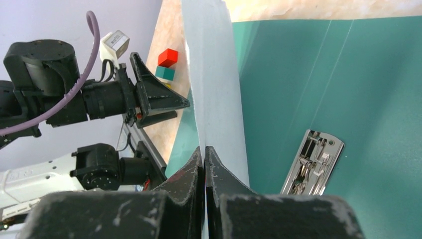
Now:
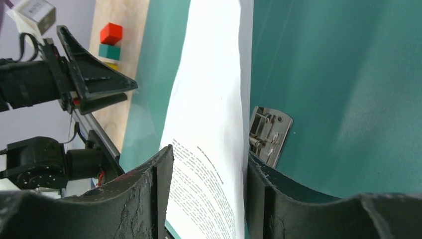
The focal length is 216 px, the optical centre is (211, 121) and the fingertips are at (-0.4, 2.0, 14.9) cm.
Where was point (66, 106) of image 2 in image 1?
[129, 120]
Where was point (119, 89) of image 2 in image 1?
[174, 107]
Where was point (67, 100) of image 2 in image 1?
[131, 115]
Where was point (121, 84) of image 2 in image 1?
[176, 102]
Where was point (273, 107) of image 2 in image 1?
[325, 131]
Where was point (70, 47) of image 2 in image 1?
[140, 69]
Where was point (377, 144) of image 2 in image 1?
out of view
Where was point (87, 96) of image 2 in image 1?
[149, 111]
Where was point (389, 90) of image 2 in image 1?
out of view
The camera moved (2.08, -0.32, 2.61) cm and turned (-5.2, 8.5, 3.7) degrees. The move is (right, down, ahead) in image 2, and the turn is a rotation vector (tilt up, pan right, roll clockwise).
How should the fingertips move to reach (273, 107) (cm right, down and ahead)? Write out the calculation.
Match in image 1: (325, 131)
Lens distortion: small
Corrected for the turn = (325, 131) rotated by (5.2, -8.5, -3.7) degrees = (287, 105)
Parallax in x = 287 - 273 = 14 px
Pixels from centre = 287 - 211 = 76 px
Depth = (focal length * move right - pixels from centre * move ahead) / parallax = (216 * 2.08 - 76 * 2.61) / 14 = (449.28 - 198.36) / 14 = 250.92 / 14 = 17.9 cm
Right of the camera = (x - centre x) * depth / focal length = (273 - 211) * 17.9 / 216 = 5.1 cm
Down from the camera = (y - centre y) * depth / focal length = (107 - 121) * 17.9 / 216 = -1.2 cm
Offset = (right, down, depth) - fingertips = (5.1, -1.2, 17.9) - (-0.4, 2.0, 14.9) = (5.5, -3.2, 3.0) cm
Between the fingers? no
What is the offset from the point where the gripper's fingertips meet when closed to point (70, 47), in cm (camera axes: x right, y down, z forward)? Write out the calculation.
Match in image 1: (140, 69)
Lens distortion: small
Corrected for the turn = (140, 69) rotated by (5.2, -8.5, -3.7) degrees = (96, 50)
Parallax in x = 96 - 70 = 26 px
Pixels from centre = 96 - 211 = -115 px
Depth = (focal length * move right - pixels from centre * move ahead) / parallax = (216 * 2.08 - (-115) * 2.61) / 26 = (449.28 - (-300.15)) / 26 = 749.43 / 26 = 28.8 cm
Right of the camera: about -19.0 cm
Down from the camera: about -10.0 cm
Offset = (right, down, depth) - fingertips = (-19.0, -10.0, 28.8) - (-0.4, 2.0, 14.9) = (-18.6, -12.0, 13.9) cm
Between the fingers? no
